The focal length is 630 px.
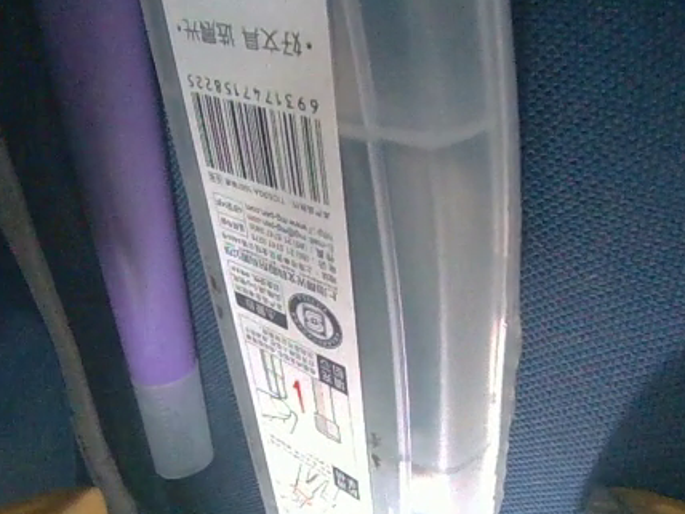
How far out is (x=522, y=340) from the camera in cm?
8.8

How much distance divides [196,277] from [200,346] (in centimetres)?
1.7

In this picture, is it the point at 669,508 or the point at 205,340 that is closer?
the point at 669,508

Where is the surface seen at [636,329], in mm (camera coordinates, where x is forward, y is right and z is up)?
(77, 36, -9)

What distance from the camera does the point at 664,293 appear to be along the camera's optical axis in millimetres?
74

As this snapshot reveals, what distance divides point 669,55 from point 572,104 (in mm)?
11

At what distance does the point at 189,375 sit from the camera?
0.449ft

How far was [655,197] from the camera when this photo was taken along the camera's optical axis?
0.231 feet

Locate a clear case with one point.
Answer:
(397, 311)

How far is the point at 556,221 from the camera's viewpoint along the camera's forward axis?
0.078 m

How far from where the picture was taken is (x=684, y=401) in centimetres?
7.7

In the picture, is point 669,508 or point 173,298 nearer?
point 669,508

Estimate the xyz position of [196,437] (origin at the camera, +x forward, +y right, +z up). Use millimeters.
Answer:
(144, -34, -42)

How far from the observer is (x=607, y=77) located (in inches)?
2.69

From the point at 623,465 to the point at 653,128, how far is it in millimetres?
47

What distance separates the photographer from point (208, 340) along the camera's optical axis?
13.2cm

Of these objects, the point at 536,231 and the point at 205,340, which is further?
the point at 205,340
